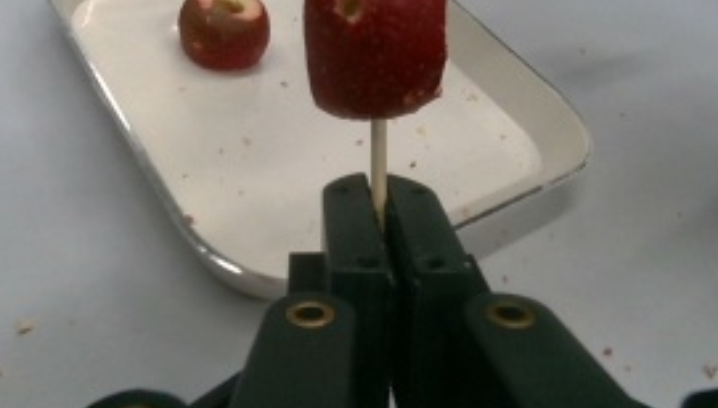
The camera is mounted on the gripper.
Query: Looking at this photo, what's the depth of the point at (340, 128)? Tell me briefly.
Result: From the viewpoint of this photo, the point at (340, 128) is 186 millimeters away.
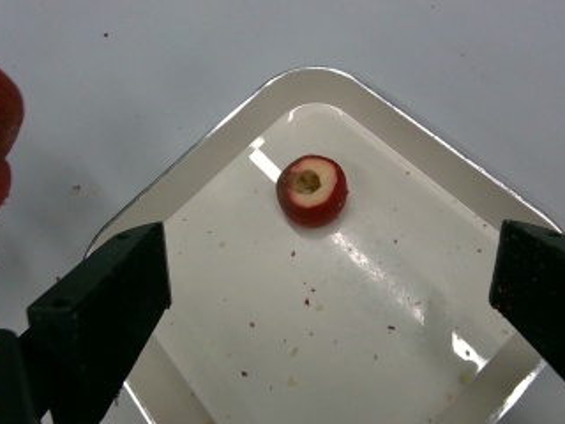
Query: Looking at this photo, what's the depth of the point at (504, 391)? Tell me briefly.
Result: From the viewpoint of this photo, the point at (504, 391) is 117 millimeters away.
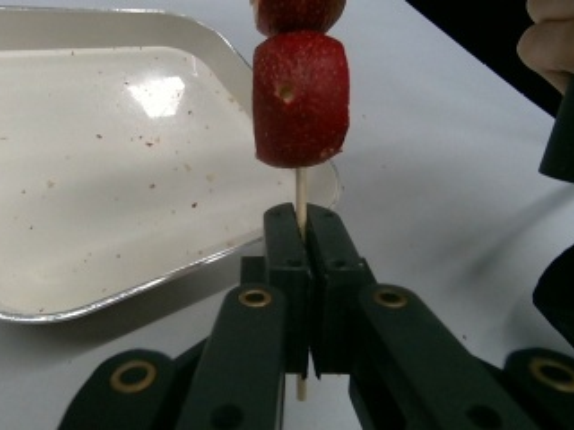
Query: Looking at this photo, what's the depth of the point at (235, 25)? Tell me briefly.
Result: From the viewpoint of this photo, the point at (235, 25) is 275 millimeters away.
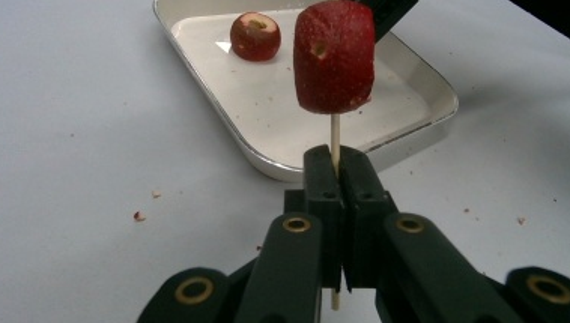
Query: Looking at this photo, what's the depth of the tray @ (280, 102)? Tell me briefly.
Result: From the viewpoint of this photo, the tray @ (280, 102) is 177 millimeters away.
